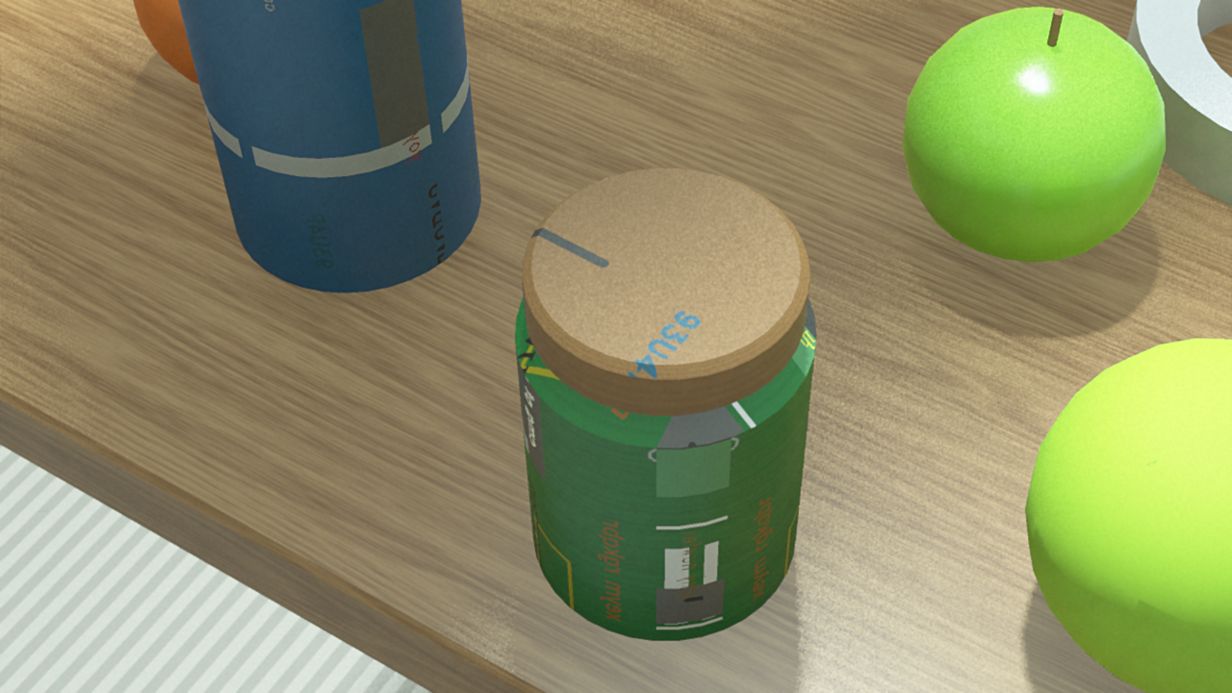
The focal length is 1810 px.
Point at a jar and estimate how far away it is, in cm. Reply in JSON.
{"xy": [665, 399], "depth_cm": 34.6}
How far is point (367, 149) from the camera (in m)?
0.44
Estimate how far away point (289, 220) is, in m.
0.46
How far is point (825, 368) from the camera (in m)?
0.47
